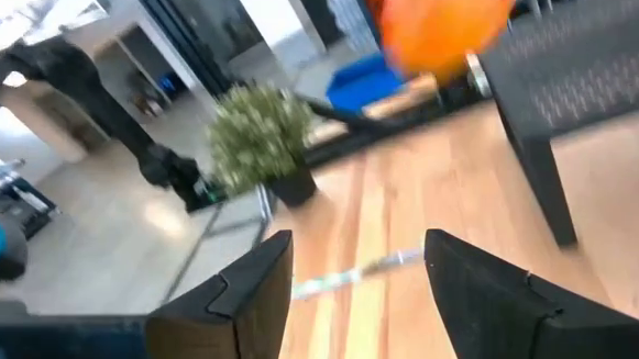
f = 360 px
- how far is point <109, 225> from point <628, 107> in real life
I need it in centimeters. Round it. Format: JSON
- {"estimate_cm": 467}
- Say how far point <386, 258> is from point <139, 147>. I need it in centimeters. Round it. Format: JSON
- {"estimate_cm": 55}
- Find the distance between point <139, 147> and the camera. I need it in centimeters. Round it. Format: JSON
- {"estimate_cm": 71}
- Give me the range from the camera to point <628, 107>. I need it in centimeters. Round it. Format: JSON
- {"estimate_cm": 23}
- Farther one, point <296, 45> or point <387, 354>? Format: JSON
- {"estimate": "point <296, 45>"}
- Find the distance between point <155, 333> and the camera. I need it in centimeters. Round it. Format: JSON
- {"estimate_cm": 4}
